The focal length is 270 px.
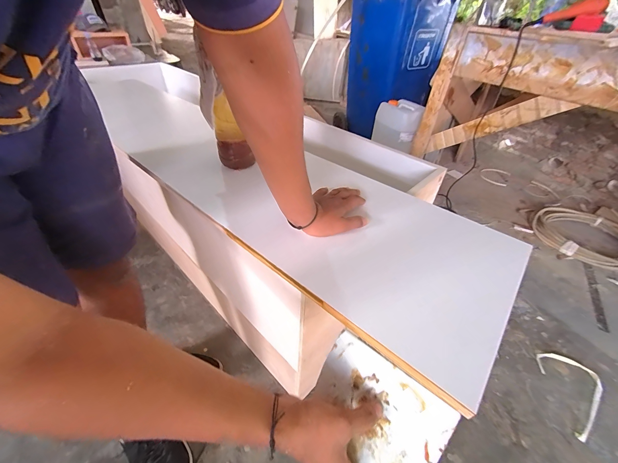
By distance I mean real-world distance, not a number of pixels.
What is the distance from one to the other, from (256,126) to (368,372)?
318 millimetres

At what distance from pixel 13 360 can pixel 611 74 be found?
159.4cm

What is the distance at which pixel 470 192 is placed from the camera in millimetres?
1817

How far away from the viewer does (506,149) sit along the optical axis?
6.428 feet

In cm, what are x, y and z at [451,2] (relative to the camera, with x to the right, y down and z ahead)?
(86.6, -140.0, 163.0)

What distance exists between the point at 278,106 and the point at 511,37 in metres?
1.355

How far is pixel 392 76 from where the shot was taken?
5.619ft

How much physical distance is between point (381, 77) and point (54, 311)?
201.5 centimetres

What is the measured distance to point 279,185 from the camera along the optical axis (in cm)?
37.5

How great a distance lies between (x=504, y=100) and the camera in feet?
5.606

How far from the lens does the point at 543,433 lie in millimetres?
740

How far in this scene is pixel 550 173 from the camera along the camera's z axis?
1.819 m

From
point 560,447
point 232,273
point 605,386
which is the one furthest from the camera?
point 605,386

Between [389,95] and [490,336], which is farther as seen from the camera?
[389,95]

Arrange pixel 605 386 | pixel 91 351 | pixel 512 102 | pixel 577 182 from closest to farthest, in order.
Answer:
pixel 91 351 → pixel 605 386 → pixel 512 102 → pixel 577 182

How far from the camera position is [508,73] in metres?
1.157

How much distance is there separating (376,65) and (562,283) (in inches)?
63.60

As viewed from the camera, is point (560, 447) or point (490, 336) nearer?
point (490, 336)

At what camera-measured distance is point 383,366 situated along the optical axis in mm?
320

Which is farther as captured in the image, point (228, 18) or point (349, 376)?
point (349, 376)

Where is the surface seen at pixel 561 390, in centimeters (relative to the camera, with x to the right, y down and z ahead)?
(79.8, 50.4, 84.3)

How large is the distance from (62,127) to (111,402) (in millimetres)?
405

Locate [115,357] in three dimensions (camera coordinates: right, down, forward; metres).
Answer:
(-0.155, 0.101, 0.214)
